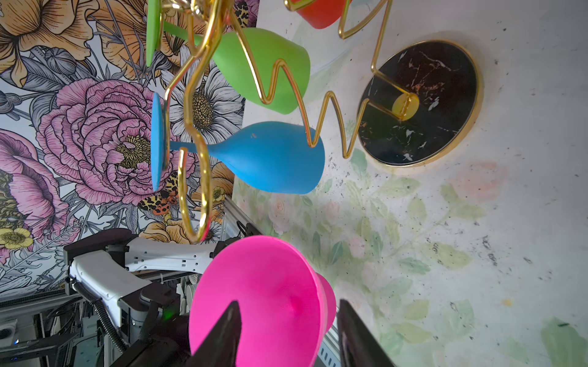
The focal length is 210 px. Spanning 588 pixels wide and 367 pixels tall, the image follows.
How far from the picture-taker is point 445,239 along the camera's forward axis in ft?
0.884

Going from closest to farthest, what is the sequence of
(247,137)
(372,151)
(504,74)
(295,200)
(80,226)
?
(247,137), (504,74), (372,151), (295,200), (80,226)

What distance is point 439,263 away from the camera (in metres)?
0.274

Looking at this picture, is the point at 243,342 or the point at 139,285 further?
the point at 139,285

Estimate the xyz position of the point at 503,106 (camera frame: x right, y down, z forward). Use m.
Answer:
(0.238, -0.091, 0.228)

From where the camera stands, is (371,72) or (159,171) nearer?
(159,171)

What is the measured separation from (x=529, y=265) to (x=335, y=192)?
259 mm

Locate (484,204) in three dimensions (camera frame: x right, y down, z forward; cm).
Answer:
(22.9, 1.1, 23.9)

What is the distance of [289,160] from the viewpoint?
0.216 meters

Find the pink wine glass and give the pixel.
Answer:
(260, 295)

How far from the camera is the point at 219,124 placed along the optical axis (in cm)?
72.9

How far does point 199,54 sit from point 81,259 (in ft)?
1.521

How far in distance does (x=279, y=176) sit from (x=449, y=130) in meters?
0.214

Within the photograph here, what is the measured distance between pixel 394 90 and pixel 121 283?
0.517 m

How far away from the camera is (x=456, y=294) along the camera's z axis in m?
0.261

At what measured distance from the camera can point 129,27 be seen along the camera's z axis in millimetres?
520

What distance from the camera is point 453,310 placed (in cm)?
26.3

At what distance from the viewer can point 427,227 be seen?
285 millimetres
